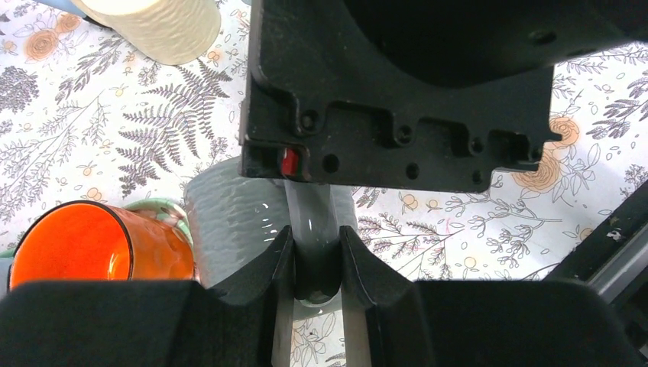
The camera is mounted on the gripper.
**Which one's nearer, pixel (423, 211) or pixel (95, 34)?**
pixel (423, 211)

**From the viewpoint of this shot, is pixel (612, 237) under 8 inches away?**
no

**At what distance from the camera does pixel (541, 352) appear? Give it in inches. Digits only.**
1.2

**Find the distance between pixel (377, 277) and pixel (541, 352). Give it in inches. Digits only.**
2.2

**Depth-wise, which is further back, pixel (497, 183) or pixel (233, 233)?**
pixel (497, 183)

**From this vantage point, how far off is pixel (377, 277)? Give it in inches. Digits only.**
3.3

